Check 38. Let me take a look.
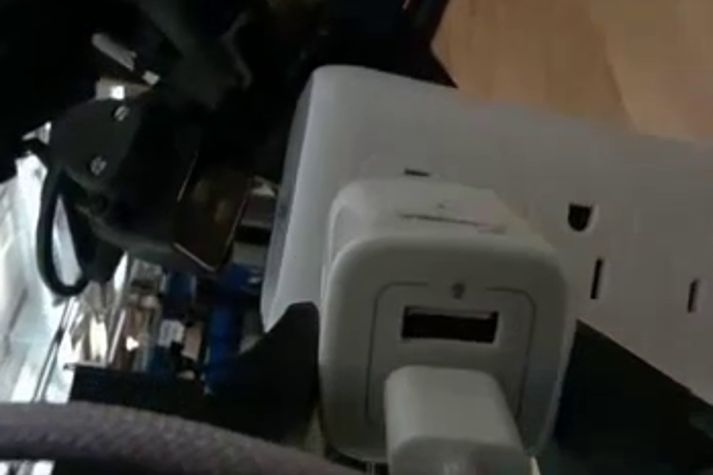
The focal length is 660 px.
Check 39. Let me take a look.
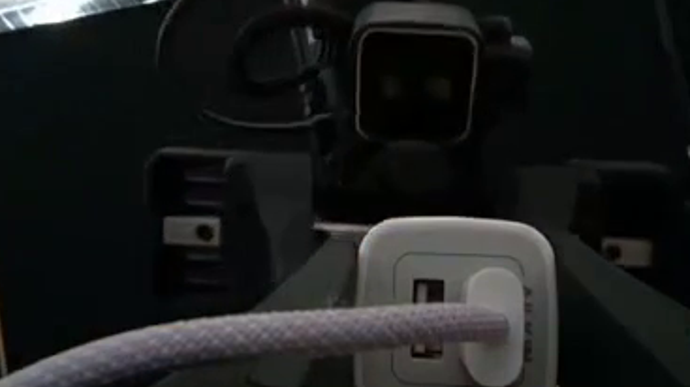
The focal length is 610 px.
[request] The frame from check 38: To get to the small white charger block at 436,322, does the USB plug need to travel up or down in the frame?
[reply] up
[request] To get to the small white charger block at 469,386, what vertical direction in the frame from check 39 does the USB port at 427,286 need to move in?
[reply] down
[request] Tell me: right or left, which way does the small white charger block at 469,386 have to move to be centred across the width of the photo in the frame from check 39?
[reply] left
